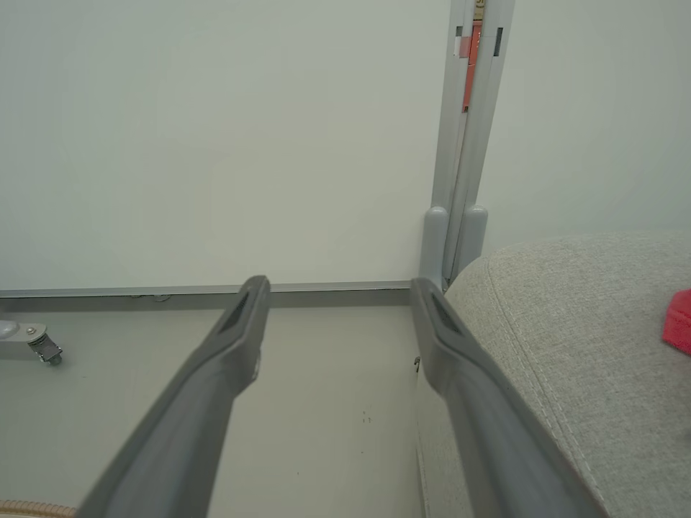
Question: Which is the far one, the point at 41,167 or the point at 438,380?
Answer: the point at 41,167

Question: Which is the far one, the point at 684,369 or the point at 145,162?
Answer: the point at 145,162

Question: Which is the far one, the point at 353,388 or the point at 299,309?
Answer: the point at 299,309

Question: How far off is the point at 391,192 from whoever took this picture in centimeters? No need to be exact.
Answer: 60cm

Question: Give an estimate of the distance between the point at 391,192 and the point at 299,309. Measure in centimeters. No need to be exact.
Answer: 31cm

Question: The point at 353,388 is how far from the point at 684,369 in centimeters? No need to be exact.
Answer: 45cm

